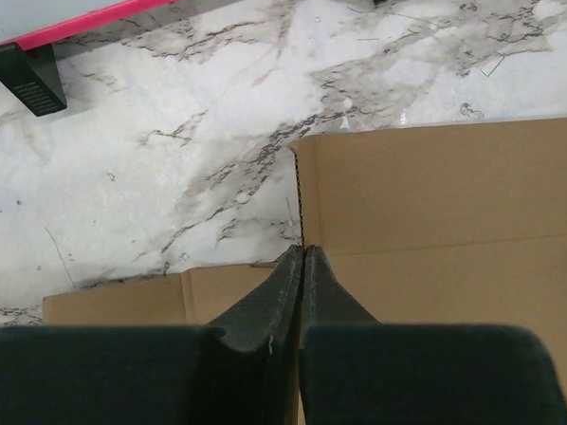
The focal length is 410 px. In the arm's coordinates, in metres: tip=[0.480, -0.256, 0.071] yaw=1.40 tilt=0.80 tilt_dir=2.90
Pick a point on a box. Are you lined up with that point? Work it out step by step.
Box: at (539, 225)
Where the gripper would land if lowered vertically: (302, 234)
Error right in the picture ≈ 0.117 m
Error up in the picture ≈ 0.002 m
Picture right, in the arm's axes = (cos(yaw), sin(yaw)) = (cos(1.40), sin(1.40)) = (0.170, 0.985)
Picture up, in the arm's axes = (-sin(yaw), cos(yaw)) = (-0.985, 0.170)
Move = error right × picture right + error up × picture up = 0.117 × (0.170, 0.985) + 0.002 × (-0.985, 0.170) = (0.018, 0.116) m
New position = tip + move = (0.480, -0.256) + (0.018, 0.116) = (0.498, -0.140) m
Distance to move = √(0.018² + 0.116²) = 0.117 m
Lined up (within 0.02 m)? 0.117 ≥ 0.02, so no
